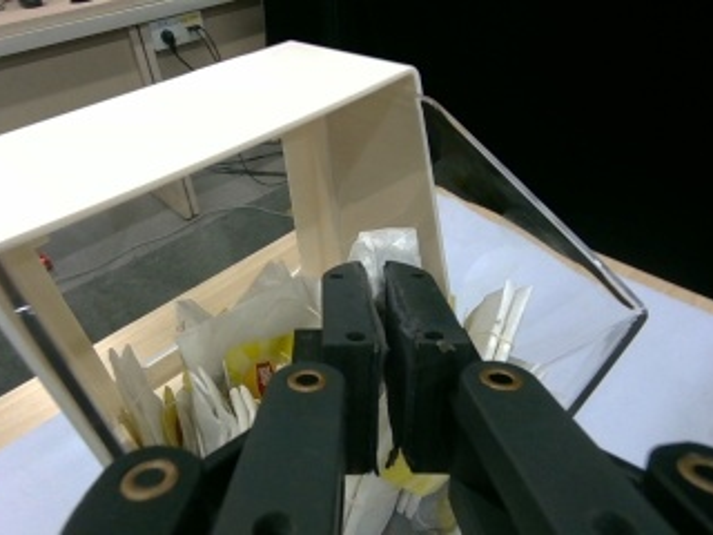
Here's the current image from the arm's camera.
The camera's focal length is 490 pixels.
Q: what is distance of pixel 682,328 to the camera
Measure in centimeters.
A: 39.8 centimetres
Q: please estimate depth for pixel 660,342
Measure in centimeters.
A: 38.9 centimetres
Q: Checking: how far is pixel 27,293 from my camera right now? Measure in centimeters.
A: 9.6 centimetres
Q: What distance is pixel 199,275 from the camera at? Measure in centimeters.
A: 151.9 centimetres
